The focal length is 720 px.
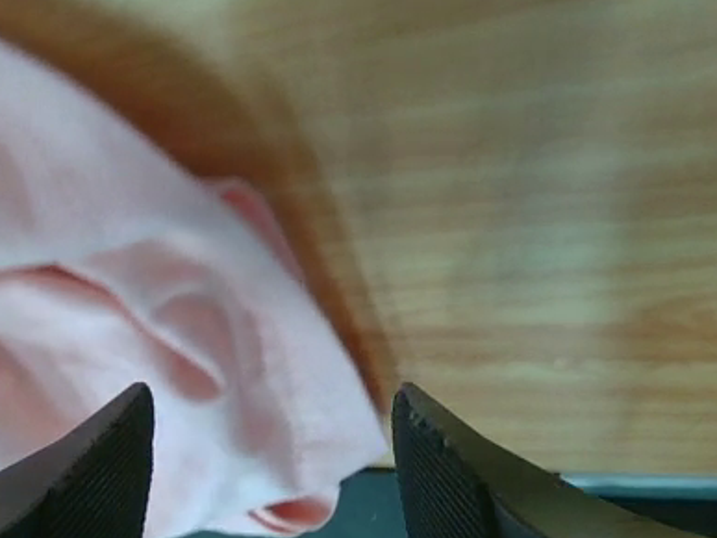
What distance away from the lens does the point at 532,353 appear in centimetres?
17.7

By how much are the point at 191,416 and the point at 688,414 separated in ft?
0.411

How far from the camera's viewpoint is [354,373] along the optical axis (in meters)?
0.173

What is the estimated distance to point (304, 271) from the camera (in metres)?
0.163

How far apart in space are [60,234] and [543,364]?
0.116 m

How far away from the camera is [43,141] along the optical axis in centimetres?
12.9

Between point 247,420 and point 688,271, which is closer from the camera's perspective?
point 688,271

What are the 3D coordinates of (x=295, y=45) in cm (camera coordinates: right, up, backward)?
(-1.1, 3.7, -12.1)

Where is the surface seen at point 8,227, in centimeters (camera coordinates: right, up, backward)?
(-6.9, 0.8, -13.6)

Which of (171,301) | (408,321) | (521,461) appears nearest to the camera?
(521,461)

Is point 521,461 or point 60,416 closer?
point 521,461

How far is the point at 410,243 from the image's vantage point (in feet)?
0.502

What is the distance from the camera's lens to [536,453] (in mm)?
212

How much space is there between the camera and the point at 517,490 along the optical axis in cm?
9.3

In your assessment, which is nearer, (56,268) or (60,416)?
(56,268)

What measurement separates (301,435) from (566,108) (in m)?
0.105

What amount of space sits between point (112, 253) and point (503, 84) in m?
0.082

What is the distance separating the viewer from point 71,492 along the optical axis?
0.087 metres

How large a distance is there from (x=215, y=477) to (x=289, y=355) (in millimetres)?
41

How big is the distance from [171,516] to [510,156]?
0.445 ft

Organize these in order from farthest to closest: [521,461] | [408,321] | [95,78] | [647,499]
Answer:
[647,499], [408,321], [95,78], [521,461]

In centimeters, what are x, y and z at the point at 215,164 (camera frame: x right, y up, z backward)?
(-2.8, 2.1, -14.1)

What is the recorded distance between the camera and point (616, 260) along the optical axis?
15.1 cm
